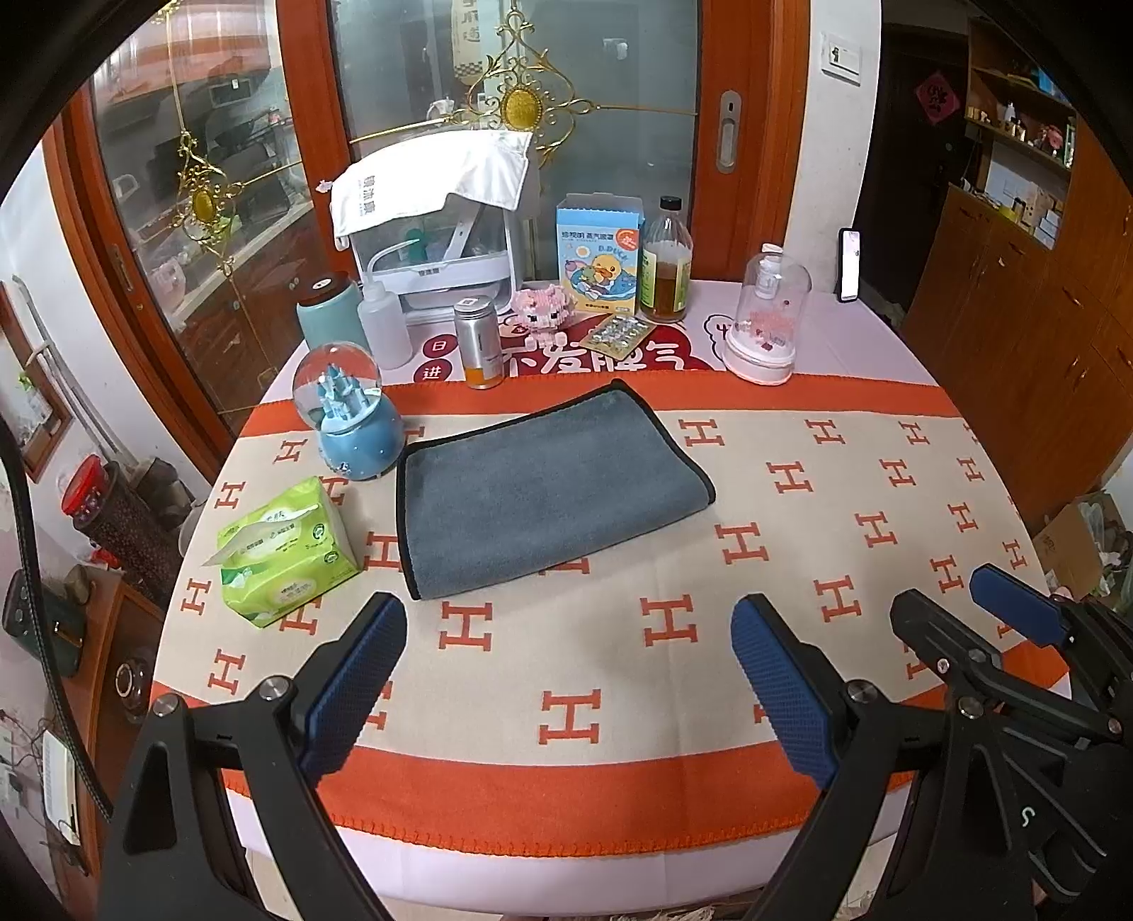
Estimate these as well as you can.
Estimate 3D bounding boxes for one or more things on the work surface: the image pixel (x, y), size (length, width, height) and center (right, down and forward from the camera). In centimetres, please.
- green tissue pack: [292, 550]; [14.5, 9.7, 9.3]; [-26.8, 8.4, 33.8] cm
- gray towel: [594, 471]; [28.7, 18.4, 3.0]; [-2.5, 1.9, 42.7] cm

